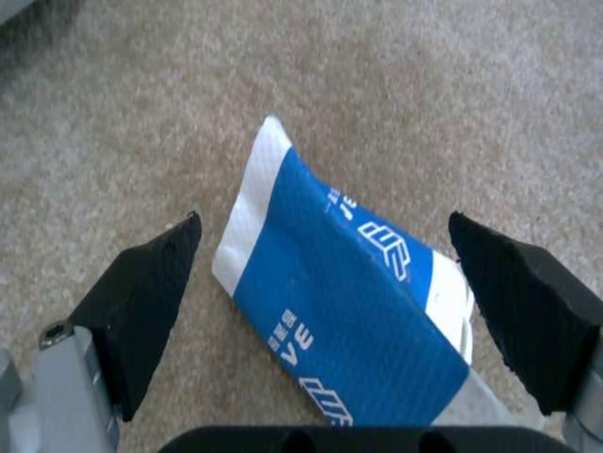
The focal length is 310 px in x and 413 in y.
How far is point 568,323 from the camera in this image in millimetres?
74

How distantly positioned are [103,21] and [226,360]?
178 mm

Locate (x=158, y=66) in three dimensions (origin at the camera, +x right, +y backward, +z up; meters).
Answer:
(-0.091, -0.189, 0.074)

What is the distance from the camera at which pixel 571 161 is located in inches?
9.02

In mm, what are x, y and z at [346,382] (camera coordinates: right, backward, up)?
(19, -130, -51)

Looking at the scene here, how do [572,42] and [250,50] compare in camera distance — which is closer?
[250,50]

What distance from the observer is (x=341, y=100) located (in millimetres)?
208

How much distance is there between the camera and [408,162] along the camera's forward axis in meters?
0.202

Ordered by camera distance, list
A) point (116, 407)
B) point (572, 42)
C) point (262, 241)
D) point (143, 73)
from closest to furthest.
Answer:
point (116, 407)
point (262, 241)
point (143, 73)
point (572, 42)

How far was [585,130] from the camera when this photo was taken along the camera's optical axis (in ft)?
0.798

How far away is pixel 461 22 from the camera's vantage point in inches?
10.18

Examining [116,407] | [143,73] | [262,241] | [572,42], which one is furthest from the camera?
[572,42]

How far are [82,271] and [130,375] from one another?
94mm

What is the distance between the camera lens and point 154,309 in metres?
0.088

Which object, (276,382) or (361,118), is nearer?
(276,382)

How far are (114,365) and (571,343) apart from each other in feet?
0.363

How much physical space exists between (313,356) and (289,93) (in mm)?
128

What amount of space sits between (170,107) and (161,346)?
12.6cm

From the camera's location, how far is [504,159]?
0.218m

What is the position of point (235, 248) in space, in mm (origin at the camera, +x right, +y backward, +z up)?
(-32, -144, -9)

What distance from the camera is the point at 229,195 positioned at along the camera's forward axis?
0.560 feet

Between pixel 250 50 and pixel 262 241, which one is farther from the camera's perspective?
pixel 250 50

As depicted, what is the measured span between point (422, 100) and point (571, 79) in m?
0.153
